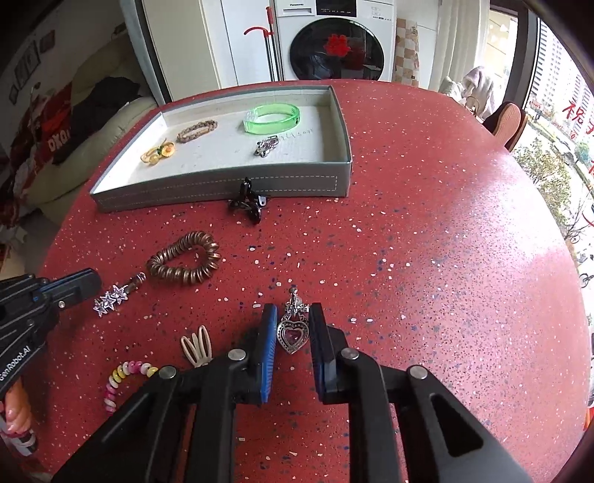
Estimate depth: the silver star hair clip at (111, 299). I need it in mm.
It's 149 millimetres away.
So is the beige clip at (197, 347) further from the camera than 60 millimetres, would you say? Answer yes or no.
yes
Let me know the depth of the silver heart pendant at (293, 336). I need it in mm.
Looks like 123 millimetres.
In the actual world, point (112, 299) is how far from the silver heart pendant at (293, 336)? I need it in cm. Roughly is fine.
About 16 centimetres apart.
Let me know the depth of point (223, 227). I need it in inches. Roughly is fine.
It's roughly 7 inches from the lens.
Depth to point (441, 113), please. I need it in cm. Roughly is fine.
I'd say 29 centimetres.
